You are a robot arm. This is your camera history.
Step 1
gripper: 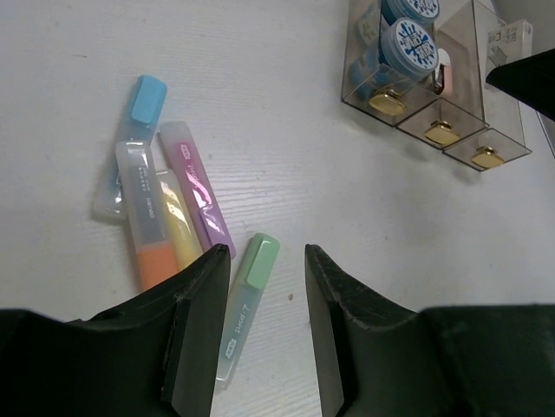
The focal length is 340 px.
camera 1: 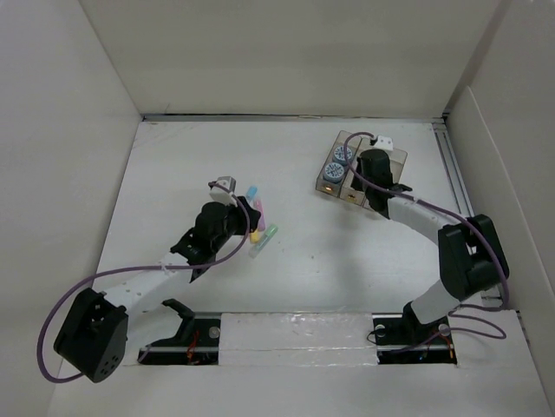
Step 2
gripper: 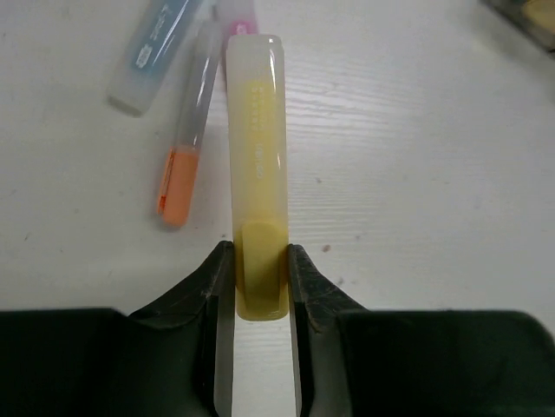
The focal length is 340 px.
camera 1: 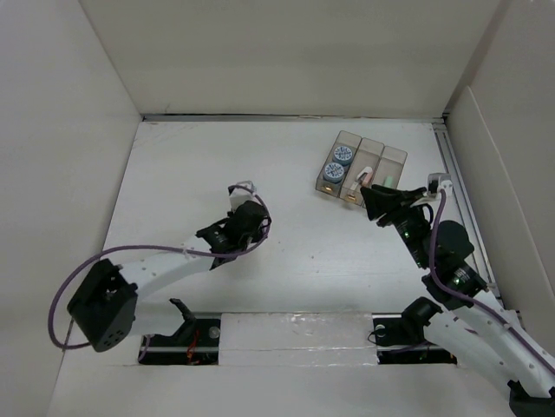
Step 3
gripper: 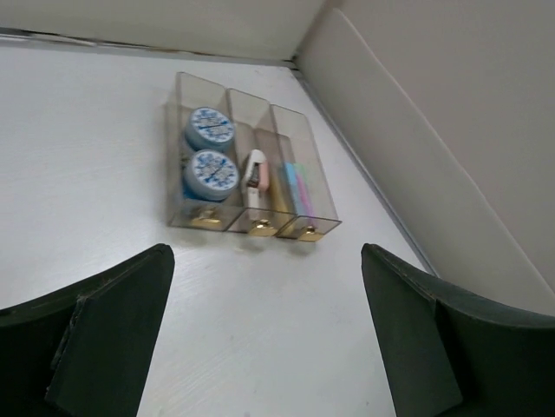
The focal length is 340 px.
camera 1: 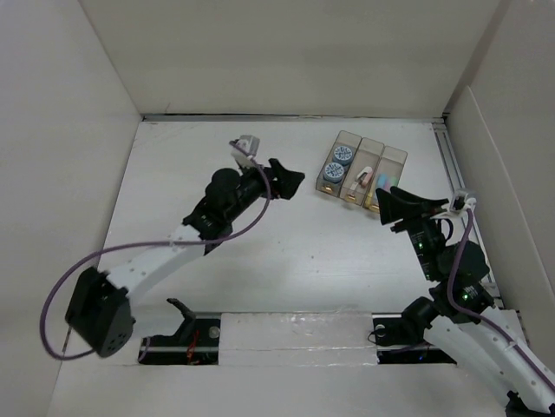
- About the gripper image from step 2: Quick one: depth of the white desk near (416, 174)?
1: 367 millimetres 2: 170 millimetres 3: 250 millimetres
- 3
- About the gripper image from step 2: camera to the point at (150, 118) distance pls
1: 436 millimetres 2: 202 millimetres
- 2
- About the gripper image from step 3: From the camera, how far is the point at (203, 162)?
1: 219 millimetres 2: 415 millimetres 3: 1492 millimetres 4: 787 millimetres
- 2
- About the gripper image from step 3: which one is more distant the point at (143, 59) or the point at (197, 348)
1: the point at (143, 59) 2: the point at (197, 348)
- 1
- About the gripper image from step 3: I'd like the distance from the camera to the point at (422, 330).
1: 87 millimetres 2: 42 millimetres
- 1
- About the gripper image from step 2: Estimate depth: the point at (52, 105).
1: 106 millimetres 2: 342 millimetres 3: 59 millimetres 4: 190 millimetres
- 4
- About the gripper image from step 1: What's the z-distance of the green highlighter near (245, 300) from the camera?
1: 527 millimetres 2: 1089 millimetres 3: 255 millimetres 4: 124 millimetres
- 3
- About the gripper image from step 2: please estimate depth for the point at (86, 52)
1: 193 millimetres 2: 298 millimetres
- 1
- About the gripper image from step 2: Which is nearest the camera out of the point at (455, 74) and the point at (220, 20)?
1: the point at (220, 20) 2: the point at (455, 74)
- 1
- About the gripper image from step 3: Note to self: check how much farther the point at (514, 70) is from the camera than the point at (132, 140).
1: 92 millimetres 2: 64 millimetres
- 1
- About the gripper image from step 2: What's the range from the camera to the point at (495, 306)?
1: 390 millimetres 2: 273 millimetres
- 2
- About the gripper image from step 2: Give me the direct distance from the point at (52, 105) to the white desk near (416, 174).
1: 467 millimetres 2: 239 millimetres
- 2
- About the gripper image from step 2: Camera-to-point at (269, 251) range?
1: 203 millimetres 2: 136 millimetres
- 2
